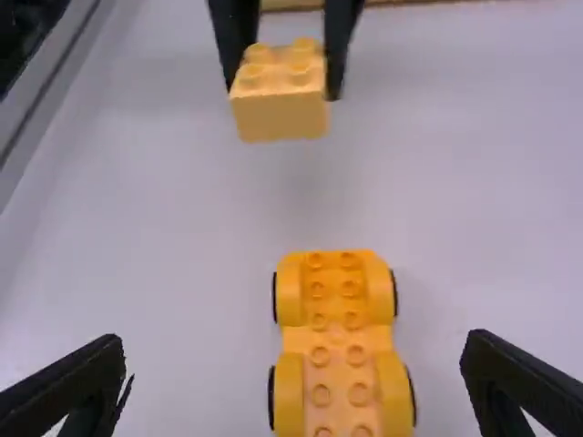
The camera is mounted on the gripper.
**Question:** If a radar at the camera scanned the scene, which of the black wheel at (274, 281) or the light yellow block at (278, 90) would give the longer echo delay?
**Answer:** the black wheel

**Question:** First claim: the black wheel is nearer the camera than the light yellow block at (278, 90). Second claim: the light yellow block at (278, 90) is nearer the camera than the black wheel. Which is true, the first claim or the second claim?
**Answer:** the second claim

